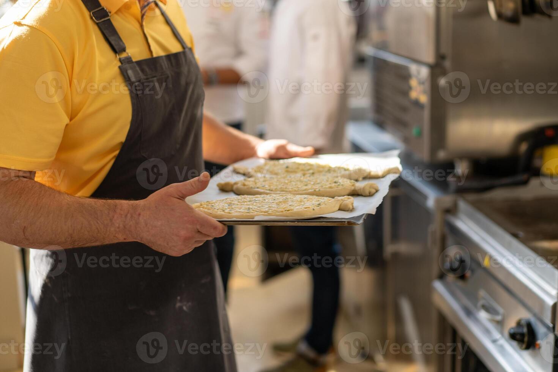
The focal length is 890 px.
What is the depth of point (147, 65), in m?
1.739
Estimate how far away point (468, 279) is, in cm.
208.9
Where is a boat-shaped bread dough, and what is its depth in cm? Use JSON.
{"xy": [313, 169], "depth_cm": 205.0}
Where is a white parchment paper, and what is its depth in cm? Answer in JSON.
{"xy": [330, 159], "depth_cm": 210.1}
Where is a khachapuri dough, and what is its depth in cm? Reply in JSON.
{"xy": [273, 205], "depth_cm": 174.1}
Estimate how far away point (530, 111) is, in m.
2.239
